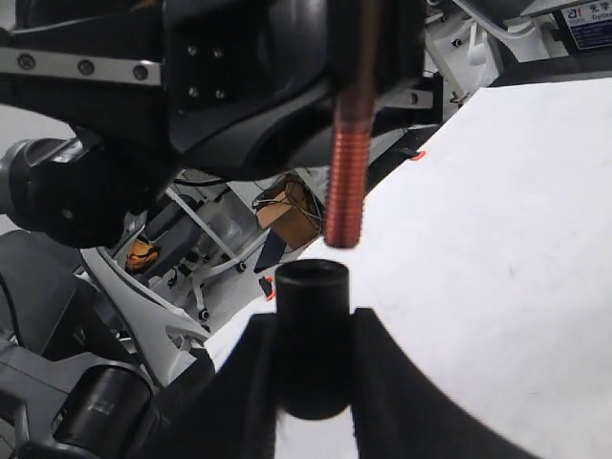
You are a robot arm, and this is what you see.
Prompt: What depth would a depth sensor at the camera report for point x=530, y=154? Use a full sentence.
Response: The range from the camera to point x=530, y=154 is 0.556 metres.

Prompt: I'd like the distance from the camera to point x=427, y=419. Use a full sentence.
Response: Point x=427, y=419 has a depth from the camera of 0.069 metres.

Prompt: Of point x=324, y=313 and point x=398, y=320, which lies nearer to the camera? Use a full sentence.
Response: Between point x=398, y=320 and point x=324, y=313, the nearer to the camera turns out to be point x=324, y=313.

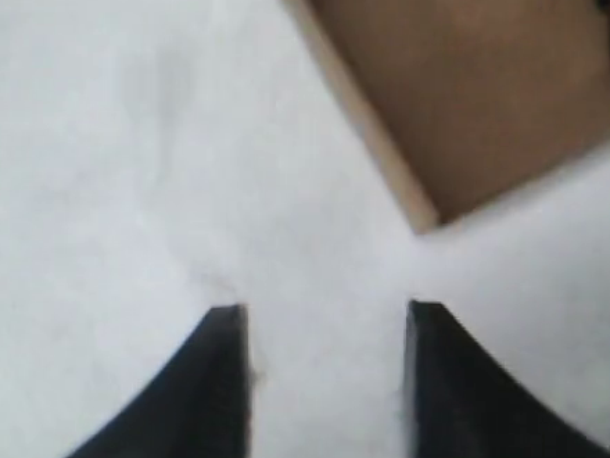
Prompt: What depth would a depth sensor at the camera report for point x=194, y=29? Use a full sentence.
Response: The range from the camera to point x=194, y=29 is 0.288 metres.

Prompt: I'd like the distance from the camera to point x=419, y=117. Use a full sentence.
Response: Point x=419, y=117 has a depth from the camera of 0.278 metres.

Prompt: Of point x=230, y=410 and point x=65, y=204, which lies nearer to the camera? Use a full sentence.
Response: Between point x=65, y=204 and point x=230, y=410, the nearer to the camera turns out to be point x=230, y=410.

